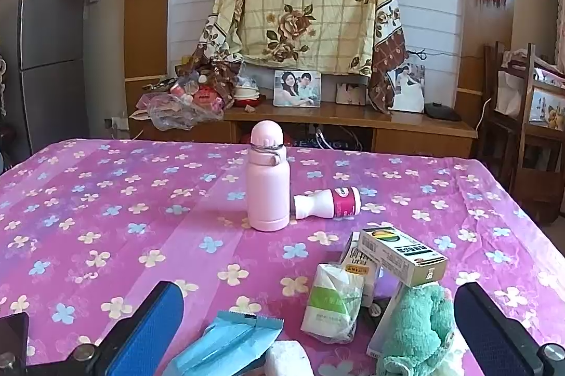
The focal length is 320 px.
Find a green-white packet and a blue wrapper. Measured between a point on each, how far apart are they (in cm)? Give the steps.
Green-white packet: pixel (330, 299), depth ≈ 31.2 cm
Blue wrapper: pixel (219, 351), depth ≈ 24.2 cm
Difference in the image plane ≈ 10.3 cm
Depth difference = 31.2 − 24.2 = 7.0 cm
Total distance = √(difference in the image plane² + depth difference²) = √(10.3² + 7.0²) = 12.5 cm
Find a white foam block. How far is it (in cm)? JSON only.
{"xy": [289, 366], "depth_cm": 23.4}
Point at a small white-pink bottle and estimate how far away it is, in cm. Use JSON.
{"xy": [330, 203], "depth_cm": 51.7}
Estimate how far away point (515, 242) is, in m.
0.483
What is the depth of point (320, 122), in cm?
151.4
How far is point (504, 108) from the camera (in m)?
1.451
